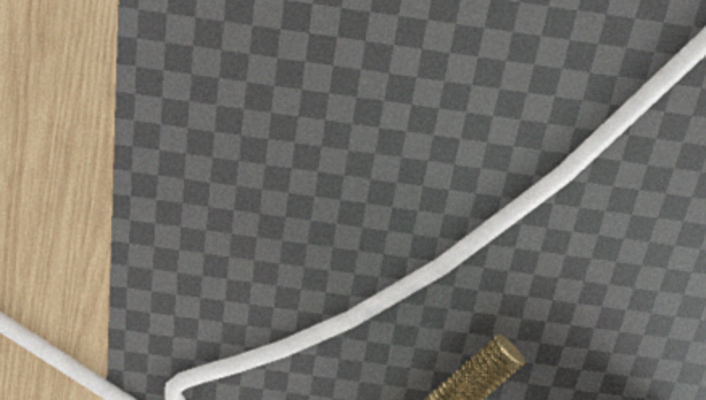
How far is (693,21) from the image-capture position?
28.8cm

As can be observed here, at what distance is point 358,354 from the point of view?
333mm

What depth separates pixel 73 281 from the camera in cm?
32.0

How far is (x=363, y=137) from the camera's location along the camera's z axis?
11.83 inches

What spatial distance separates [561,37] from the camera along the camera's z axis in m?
0.289

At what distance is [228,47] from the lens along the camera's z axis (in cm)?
28.8

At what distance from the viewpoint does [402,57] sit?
0.291 m

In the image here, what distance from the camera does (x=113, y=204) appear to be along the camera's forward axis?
1.011ft

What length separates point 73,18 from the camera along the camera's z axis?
284 millimetres
